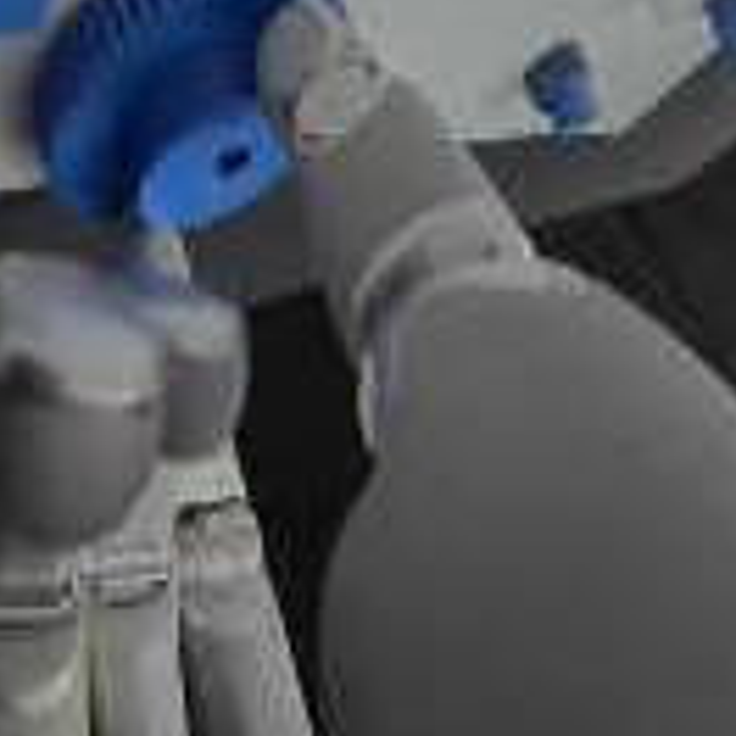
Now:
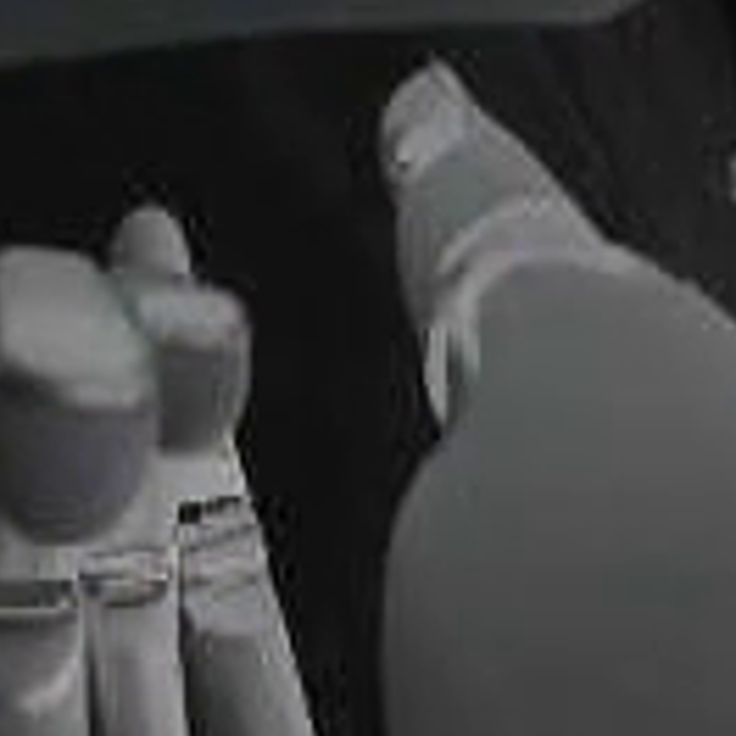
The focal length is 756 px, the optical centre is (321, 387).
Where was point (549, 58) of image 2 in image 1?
[622, 214]
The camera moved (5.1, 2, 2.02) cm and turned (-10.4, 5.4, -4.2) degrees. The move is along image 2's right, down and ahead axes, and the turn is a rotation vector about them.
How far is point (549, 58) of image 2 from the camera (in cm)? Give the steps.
Match in image 1: (622, 214)
Lens distortion: too large to triangulate
Depth by eye ≈ 140.6 cm
